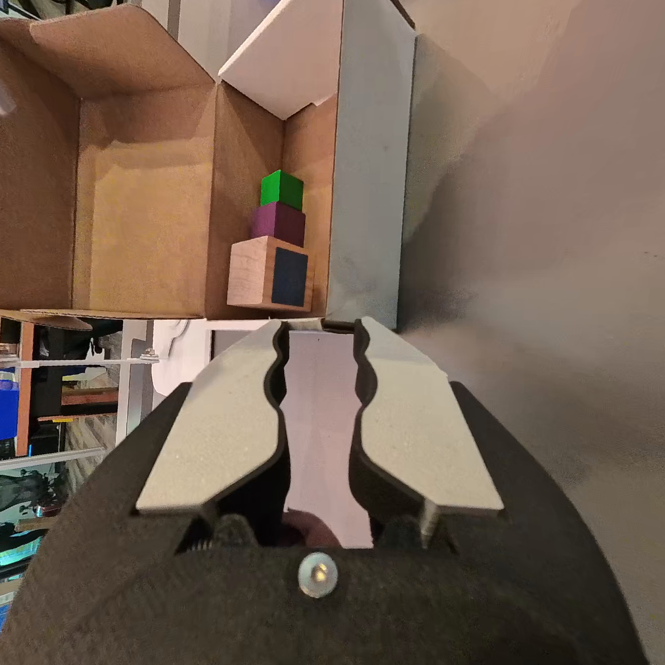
Query: is the camera less than 50 cm away from the point at (35, 122)
Reply YES or NO.
Result: YES.
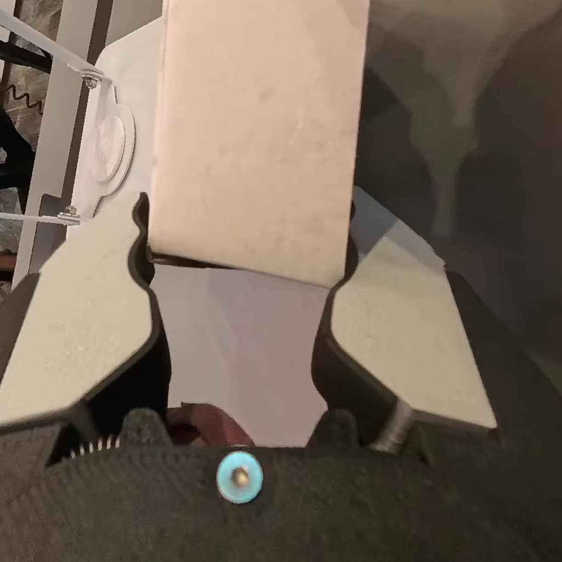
Query: is the camera less than 3 cm away from the point at (154, 426)
Reply YES or NO.
Result: NO.
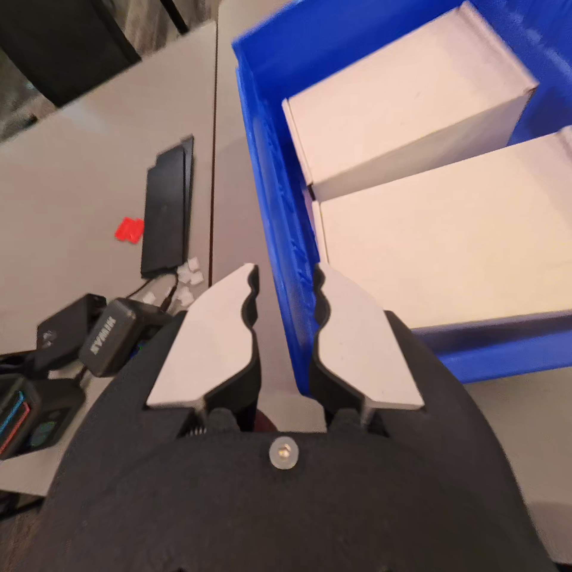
Query: is the camera less than 13 cm away from the point at (517, 29)
Reply YES or NO.
Result: NO.
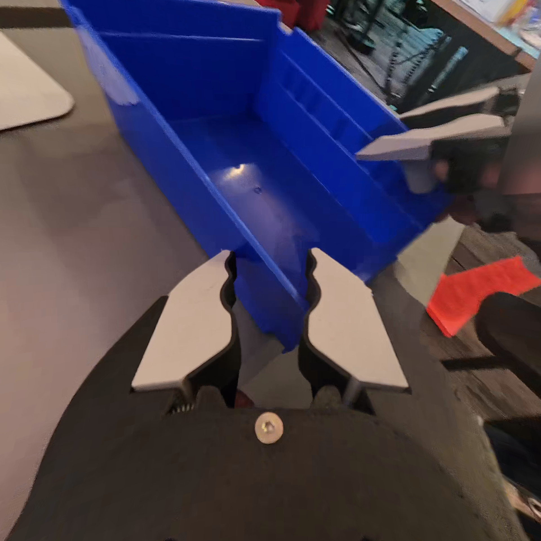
Query: is the camera less than 50 cm away from the point at (191, 25)
Reply YES or NO.
Result: YES.
